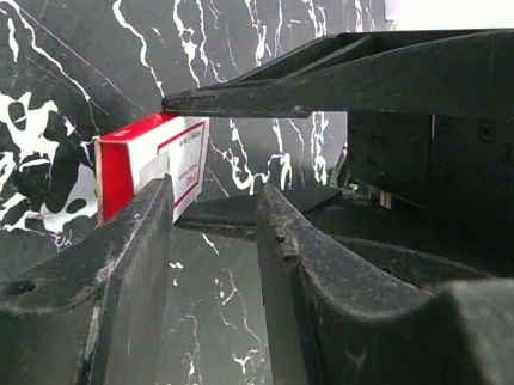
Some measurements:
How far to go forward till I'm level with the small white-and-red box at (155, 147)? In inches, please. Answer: I'd say 0.7 inches.
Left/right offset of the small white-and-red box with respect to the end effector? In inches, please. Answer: Approximately 0.7 inches left.
